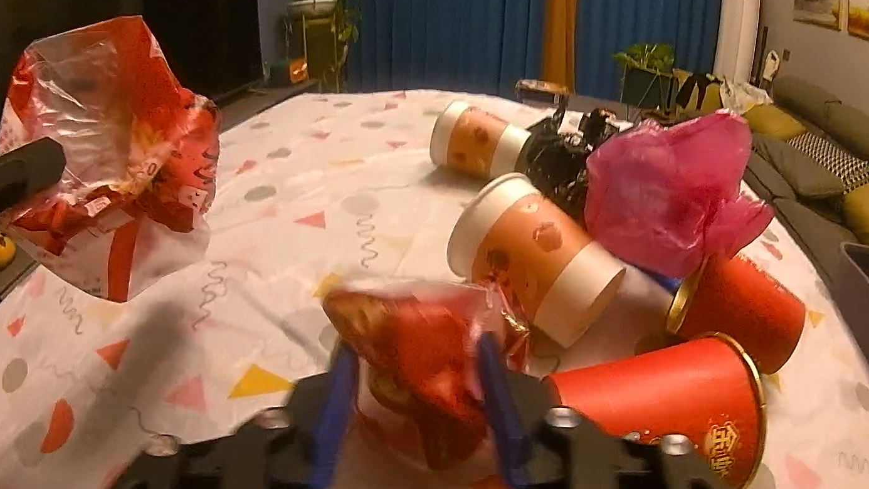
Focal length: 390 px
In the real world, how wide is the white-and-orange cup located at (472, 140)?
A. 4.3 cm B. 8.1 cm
B.

